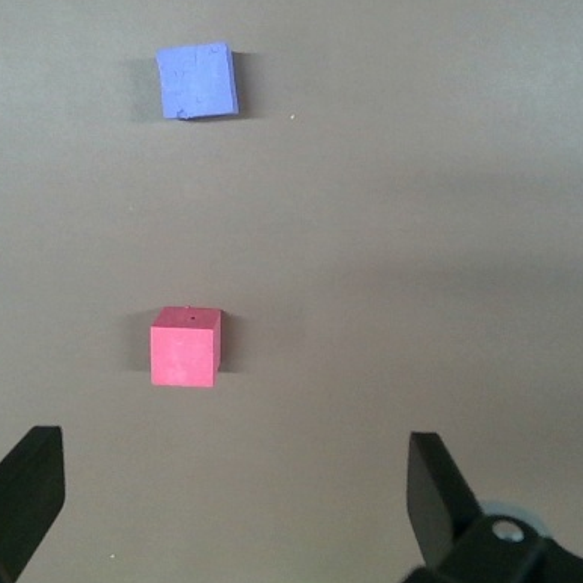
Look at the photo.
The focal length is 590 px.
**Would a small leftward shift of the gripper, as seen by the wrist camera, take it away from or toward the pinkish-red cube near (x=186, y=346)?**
toward

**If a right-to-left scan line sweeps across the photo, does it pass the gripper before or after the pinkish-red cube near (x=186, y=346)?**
before

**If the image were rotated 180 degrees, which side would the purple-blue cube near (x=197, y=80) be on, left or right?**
right

